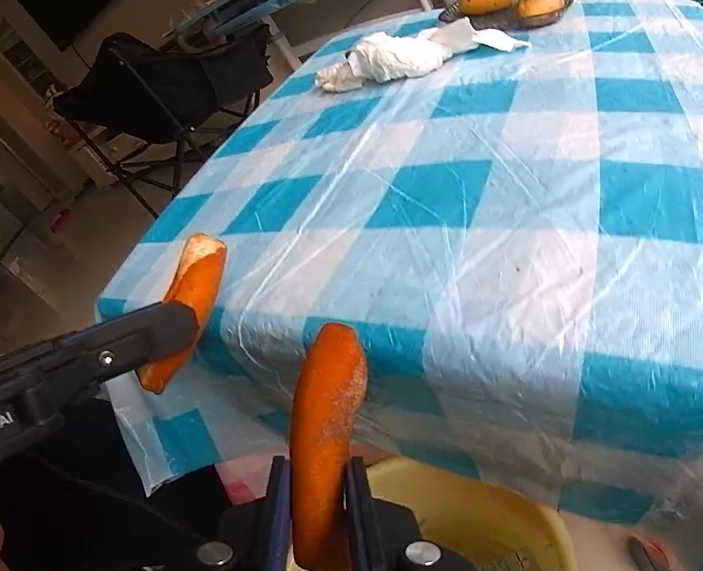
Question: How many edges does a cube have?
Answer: Twelve

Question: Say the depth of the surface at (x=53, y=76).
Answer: Around 2.372 meters

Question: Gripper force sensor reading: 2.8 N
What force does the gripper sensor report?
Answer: 2.8 N

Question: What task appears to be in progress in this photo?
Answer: Handling pieces of orange peel

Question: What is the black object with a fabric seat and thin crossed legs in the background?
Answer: A folding chair

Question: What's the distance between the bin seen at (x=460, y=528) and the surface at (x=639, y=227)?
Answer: Around 0.359 meters

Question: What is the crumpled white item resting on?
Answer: The checked tablecloth

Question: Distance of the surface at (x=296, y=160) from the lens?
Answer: Around 0.305 meters

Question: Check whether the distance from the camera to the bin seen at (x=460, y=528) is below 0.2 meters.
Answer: No

